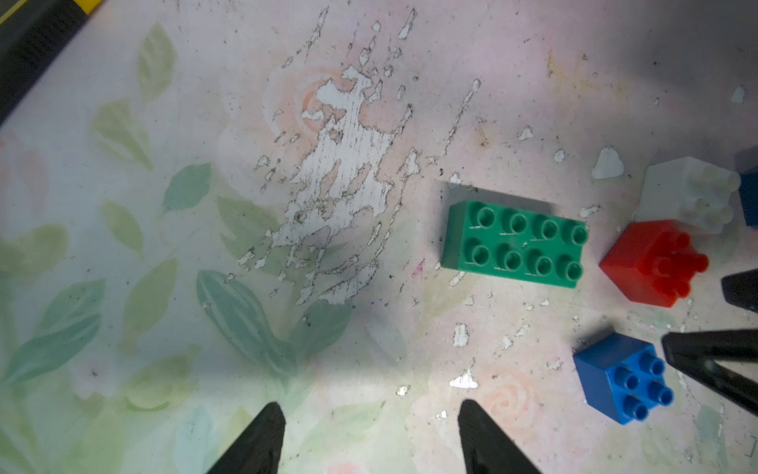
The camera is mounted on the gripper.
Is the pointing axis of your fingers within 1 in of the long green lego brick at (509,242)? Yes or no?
No
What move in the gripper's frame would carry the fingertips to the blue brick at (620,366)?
Right: 129 mm, then down: 23 mm, then forward: 36 mm
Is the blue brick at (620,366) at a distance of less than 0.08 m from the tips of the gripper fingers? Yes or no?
No
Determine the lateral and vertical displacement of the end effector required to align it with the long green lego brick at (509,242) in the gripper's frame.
Right: 65 mm, then up: 36 mm
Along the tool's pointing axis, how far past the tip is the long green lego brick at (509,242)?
52 mm
